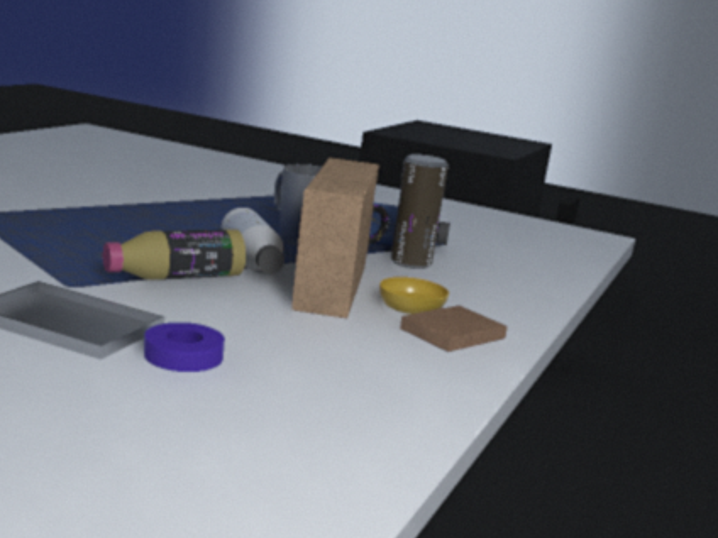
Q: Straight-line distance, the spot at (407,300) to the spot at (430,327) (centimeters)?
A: 7 centimetres
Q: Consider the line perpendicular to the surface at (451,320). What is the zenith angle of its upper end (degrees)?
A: 0 deg
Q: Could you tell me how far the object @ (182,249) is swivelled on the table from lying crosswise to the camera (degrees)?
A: 30 deg
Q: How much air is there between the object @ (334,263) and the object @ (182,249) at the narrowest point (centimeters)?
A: 7 centimetres
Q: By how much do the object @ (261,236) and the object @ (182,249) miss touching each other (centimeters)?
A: 1 centimetre
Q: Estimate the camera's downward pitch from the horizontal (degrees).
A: 17 deg
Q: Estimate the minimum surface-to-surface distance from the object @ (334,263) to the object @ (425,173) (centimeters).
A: 5 centimetres
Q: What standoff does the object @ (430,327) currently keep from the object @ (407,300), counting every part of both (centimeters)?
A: 1 centimetre
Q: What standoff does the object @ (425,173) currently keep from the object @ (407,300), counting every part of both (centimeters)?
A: 10 centimetres
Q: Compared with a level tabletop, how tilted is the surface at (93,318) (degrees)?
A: 0 deg
